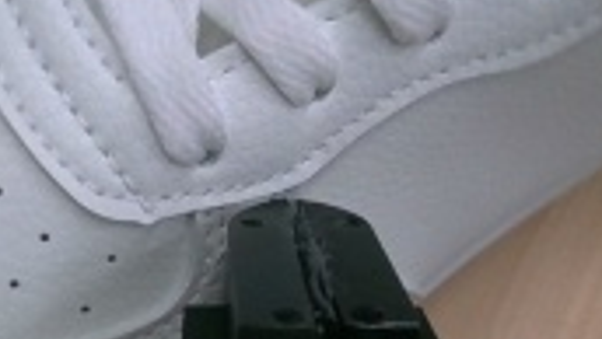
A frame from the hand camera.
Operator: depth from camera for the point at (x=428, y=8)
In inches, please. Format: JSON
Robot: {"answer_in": 4.5}
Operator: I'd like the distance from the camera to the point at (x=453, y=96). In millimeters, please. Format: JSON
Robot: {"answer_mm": 124}
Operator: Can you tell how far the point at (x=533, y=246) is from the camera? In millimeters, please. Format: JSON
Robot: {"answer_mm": 192}
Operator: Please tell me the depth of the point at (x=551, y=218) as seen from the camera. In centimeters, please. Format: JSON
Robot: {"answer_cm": 19.7}
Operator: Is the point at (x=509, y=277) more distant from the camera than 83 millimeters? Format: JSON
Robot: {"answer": true}
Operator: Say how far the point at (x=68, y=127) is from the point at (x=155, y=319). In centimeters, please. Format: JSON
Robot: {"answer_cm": 3.0}
